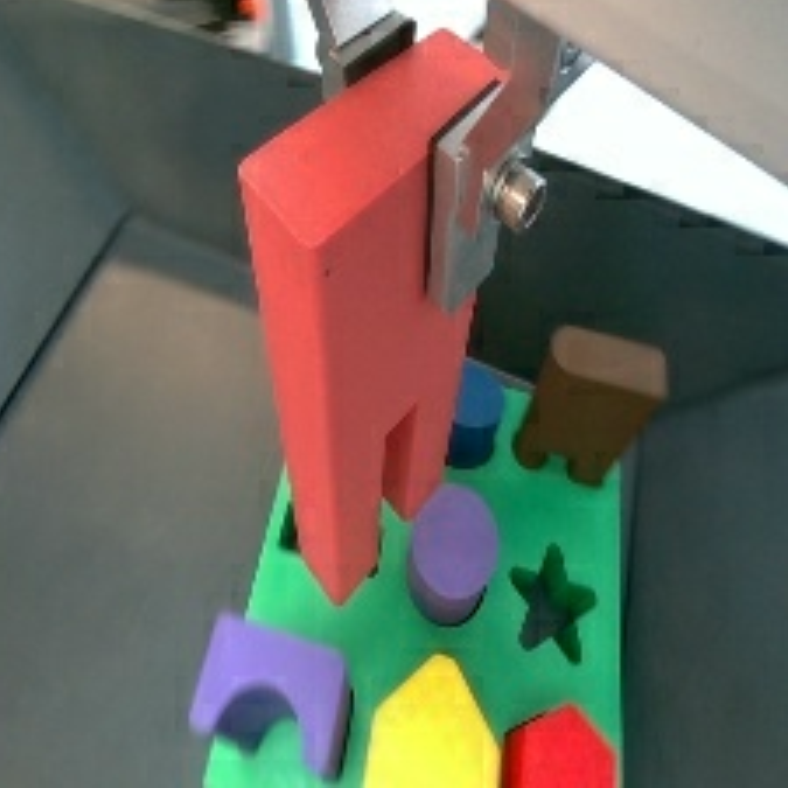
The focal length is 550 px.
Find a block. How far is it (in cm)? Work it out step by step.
Location: (432, 730)
Edges: (376, 721), (481, 721)
Size in the image = 481 - 376 = 105 px
True size ≈ 5.3 cm
Depth = focal length × true size / size in the image = 550 × 5.3 / 105 = 27.8 cm
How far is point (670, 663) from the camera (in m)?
0.353
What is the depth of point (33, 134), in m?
0.478
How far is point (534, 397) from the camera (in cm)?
33.8
